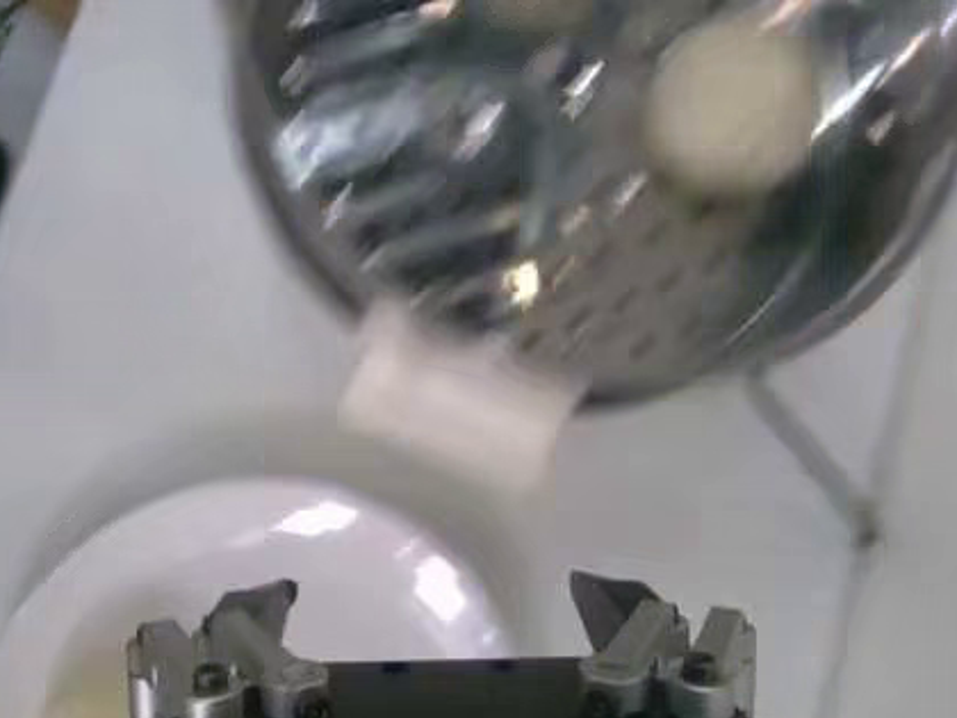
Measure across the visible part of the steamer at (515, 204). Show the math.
True size ≈ 26.6 cm
Endpoints: (272, 204), (942, 204)
Size in the image = 942 - 272 = 670 px
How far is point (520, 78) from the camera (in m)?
0.335
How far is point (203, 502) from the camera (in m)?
0.428
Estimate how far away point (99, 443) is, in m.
0.449
